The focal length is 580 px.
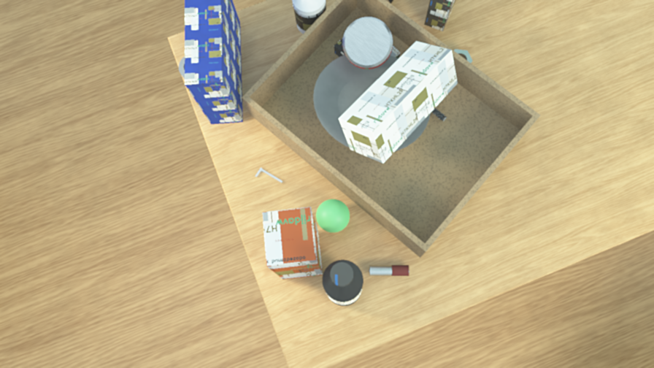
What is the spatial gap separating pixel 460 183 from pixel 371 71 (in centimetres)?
25.1

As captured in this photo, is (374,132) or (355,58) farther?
(355,58)

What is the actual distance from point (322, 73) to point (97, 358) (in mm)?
1161

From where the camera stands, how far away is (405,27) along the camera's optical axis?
3.379 ft

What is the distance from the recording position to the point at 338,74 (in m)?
1.014

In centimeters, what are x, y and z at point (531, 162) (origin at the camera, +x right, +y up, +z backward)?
(35.8, 3.8, -101.6)

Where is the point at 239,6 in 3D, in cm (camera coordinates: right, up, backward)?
(-29.4, 59.3, -193.7)

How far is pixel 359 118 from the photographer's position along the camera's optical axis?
35.04 inches

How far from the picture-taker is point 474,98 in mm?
1047

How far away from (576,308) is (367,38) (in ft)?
3.619

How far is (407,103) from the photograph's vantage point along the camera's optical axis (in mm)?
899

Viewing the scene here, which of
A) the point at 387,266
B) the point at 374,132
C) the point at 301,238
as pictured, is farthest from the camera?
the point at 387,266

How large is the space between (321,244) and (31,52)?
1.451 meters

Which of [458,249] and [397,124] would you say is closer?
[397,124]

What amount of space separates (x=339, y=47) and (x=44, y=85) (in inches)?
49.88

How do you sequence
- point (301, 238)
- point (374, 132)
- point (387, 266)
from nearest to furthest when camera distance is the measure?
point (301, 238), point (374, 132), point (387, 266)

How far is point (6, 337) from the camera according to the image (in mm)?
1693

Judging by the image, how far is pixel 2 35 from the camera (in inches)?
76.55

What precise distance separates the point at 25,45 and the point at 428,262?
1.623 meters

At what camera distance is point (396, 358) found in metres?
1.635

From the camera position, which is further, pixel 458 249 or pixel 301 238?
pixel 458 249

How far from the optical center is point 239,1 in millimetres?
1942

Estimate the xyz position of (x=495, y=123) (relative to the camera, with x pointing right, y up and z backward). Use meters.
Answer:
(0.300, 0.109, -1.033)
